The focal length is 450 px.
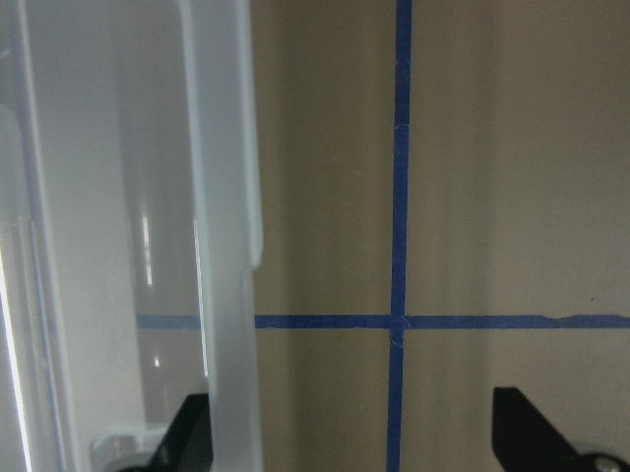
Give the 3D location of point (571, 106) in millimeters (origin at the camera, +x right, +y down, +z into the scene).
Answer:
(164, -83, 298)

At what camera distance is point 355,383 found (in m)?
0.330

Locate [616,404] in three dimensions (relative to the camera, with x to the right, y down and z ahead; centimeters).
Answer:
(21.7, 12.6, 33.1)

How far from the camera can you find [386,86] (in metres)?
0.297

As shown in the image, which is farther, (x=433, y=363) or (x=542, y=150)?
(x=433, y=363)

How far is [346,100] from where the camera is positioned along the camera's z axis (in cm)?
29.9

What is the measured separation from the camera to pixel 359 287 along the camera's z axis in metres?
0.318

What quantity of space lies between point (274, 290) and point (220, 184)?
0.083 m

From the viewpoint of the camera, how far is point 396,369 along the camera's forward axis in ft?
1.075

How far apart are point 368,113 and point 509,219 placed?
12.0cm

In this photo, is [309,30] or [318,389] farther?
[318,389]

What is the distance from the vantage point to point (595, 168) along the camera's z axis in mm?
304

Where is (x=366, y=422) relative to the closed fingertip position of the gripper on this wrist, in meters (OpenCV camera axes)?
(0.023, 0.079, 0.175)

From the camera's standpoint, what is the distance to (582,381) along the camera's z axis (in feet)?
1.076

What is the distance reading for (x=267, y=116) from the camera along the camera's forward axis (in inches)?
11.84

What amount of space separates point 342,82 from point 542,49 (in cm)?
13.1

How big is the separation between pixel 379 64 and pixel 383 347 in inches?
7.64

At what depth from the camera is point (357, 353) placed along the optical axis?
326mm

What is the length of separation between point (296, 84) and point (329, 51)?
29 millimetres

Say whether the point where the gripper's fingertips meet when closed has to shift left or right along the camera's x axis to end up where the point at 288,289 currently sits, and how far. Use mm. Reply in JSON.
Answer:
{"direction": "left", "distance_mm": 33}

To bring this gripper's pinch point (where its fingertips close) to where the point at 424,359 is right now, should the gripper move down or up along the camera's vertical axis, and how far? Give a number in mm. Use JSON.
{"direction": "down", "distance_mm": 31}

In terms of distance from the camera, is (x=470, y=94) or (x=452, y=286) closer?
(x=470, y=94)

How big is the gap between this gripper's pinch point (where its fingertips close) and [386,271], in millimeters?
164

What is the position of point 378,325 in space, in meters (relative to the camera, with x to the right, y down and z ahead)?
(0.041, 0.066, 0.323)

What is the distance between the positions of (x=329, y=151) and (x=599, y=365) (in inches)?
9.73
